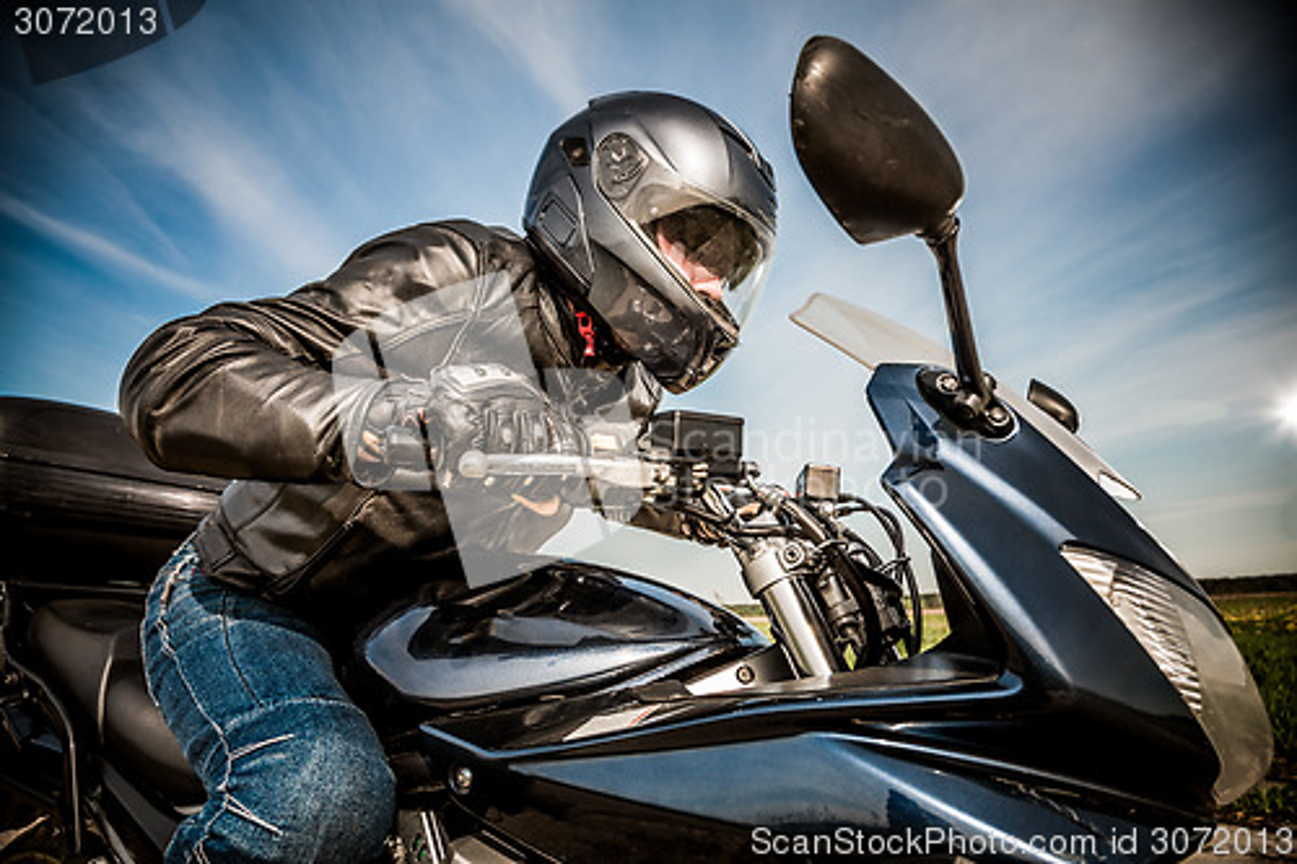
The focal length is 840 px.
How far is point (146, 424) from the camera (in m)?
0.784
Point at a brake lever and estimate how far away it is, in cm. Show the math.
Location: (569, 468)
Edges: (460, 463), (670, 476)
Span in the image = sqrt((670 - 460)^2 + (476 - 463)^2) = 210 px
Real span: about 17.0 cm
Depth = focal length * real span / span in the image = 840 * 17.0 / 210 = 68.0 cm
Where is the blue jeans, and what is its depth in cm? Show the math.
Location: (260, 727)
Edges: (167, 564), (338, 860)
Span in the image = sqrt((338 - 167)^2 + (860 - 564)^2) = 342 px
Real span: about 32.6 cm
Depth = focal length * real span / span in the image = 840 * 32.6 / 342 = 80.1 cm
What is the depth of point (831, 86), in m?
0.599
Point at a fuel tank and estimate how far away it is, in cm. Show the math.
Location: (551, 639)
Edges: (359, 655), (753, 629)
Span in the image = sqrt((753 - 359)^2 + (655 - 629)^2) = 395 px
Real span: about 37.5 cm
Depth = focal length * real span / span in the image = 840 * 37.5 / 395 = 79.7 cm
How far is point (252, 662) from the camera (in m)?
0.860
